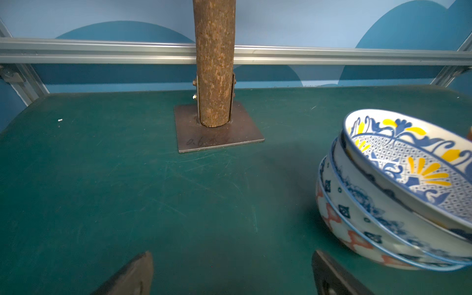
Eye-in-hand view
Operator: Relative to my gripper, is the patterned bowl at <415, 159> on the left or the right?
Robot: Right.
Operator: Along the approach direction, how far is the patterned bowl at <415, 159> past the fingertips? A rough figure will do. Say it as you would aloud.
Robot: Seven centimetres.
